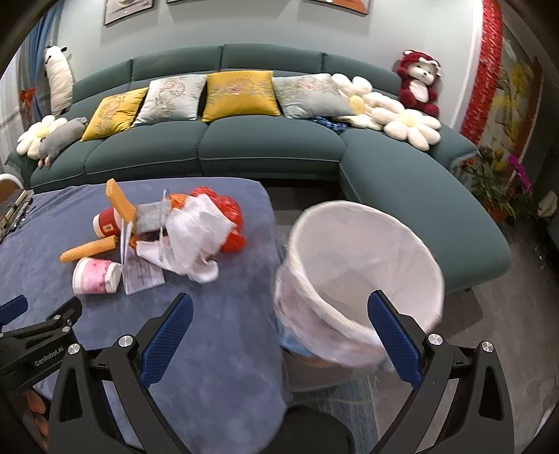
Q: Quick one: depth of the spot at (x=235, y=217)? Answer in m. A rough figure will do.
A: ~0.36m
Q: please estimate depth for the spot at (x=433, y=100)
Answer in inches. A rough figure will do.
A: ~49in
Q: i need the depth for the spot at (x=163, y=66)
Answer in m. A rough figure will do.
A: ~1.01m
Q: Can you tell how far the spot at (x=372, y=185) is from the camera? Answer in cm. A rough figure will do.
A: ~74cm
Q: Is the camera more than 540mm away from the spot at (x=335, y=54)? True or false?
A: true
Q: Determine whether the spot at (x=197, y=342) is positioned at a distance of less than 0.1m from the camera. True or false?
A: false
